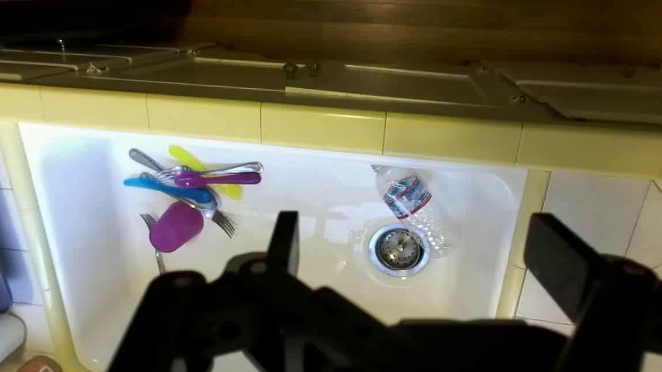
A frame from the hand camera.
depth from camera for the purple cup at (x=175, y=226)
75.0 centimeters
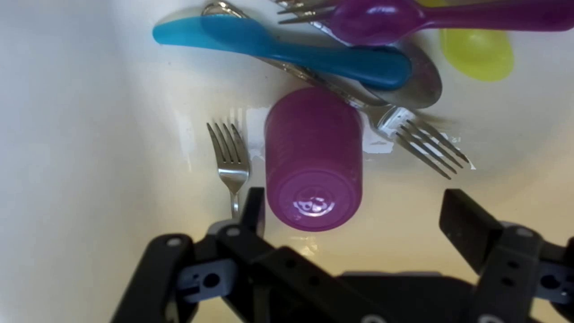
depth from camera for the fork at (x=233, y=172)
27.4 centimeters
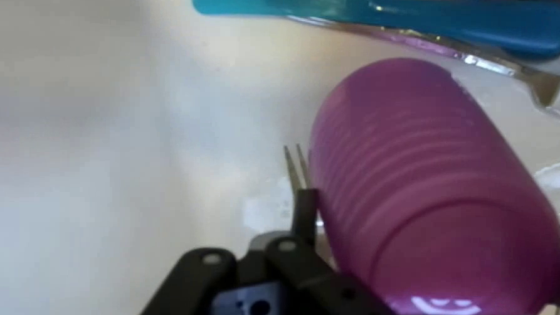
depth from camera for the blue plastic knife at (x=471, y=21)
19.6 centimeters
